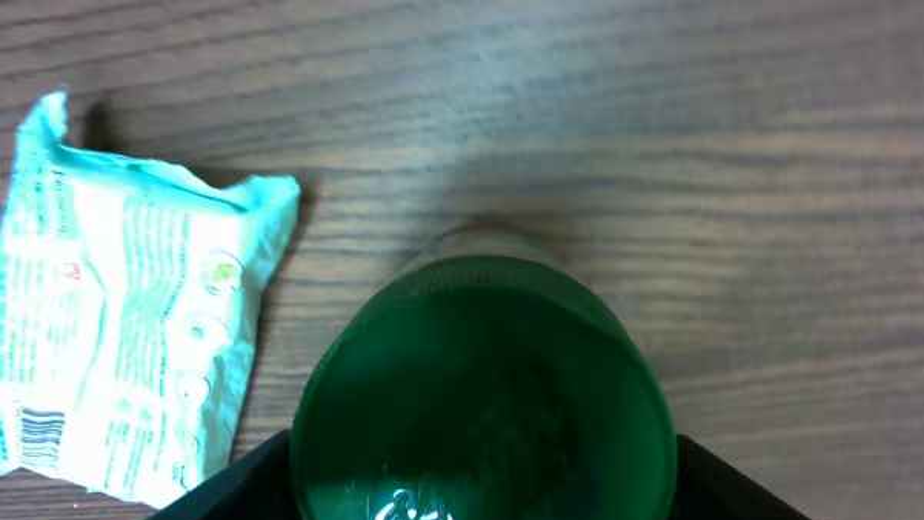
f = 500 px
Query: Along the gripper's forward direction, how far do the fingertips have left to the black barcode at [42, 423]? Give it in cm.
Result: Roughly 4.7 cm.
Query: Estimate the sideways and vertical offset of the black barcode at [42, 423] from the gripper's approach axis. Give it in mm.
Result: Move 139 mm to the left and 35 mm down.
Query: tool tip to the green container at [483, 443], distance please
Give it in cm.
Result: 2.0 cm from the fingertips.
